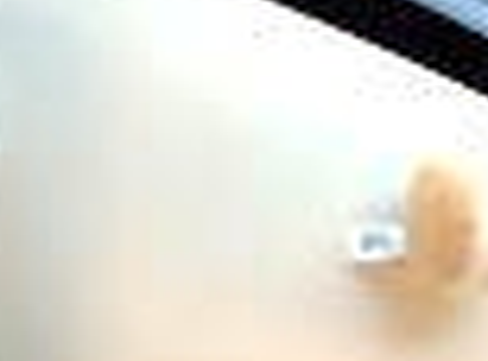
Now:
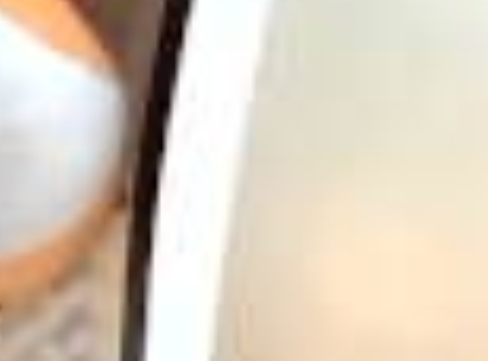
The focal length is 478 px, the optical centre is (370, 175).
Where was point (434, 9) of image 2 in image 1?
[151, 102]
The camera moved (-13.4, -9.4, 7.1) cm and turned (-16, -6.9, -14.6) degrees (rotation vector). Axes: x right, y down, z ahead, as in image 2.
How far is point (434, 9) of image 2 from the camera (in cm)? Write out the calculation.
Match in image 1: (151, 102)
Lens distortion: too large to triangulate
Depth ≈ 26.4 cm
